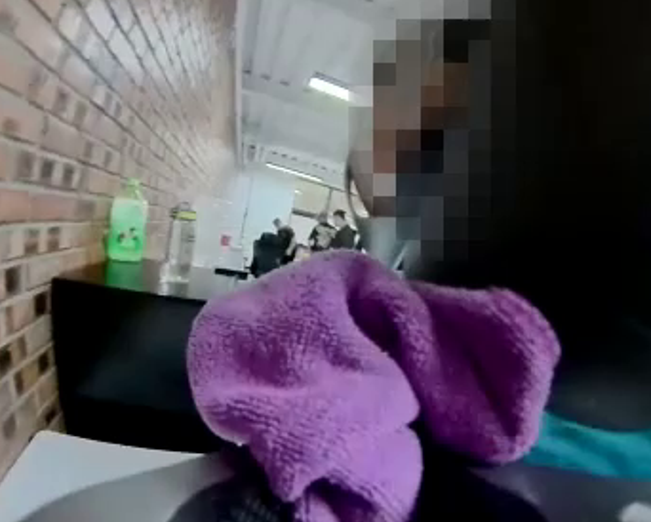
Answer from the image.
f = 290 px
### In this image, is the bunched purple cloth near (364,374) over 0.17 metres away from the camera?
no

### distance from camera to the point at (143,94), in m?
0.702 metres

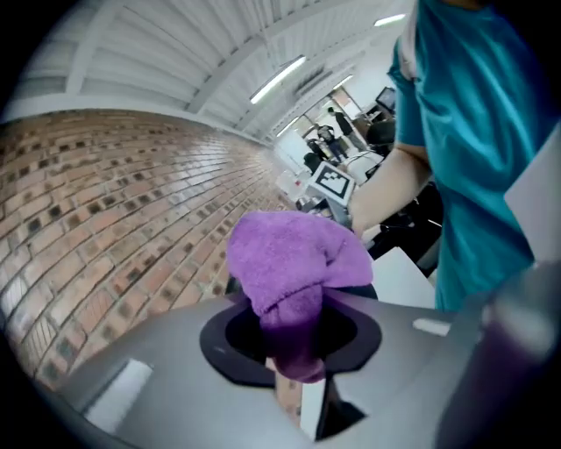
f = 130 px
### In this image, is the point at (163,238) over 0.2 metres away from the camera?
yes

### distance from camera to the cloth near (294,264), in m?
0.086 metres

